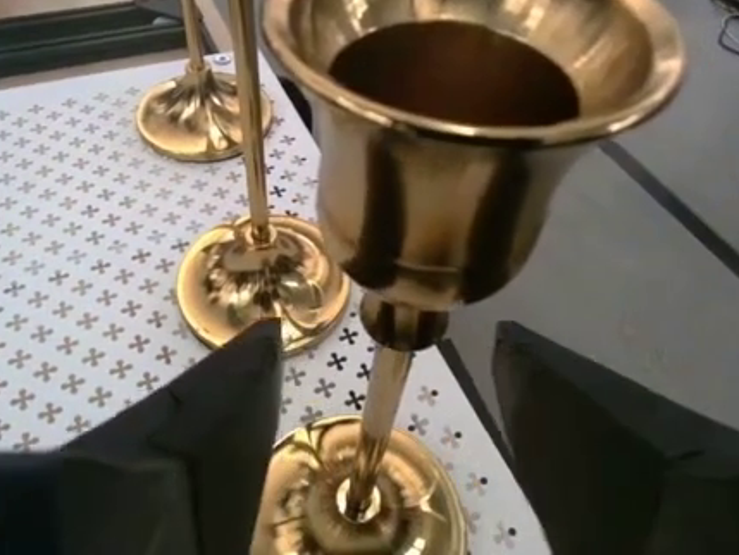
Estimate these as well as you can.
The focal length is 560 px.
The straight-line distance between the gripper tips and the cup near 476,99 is 5.8 centimetres.
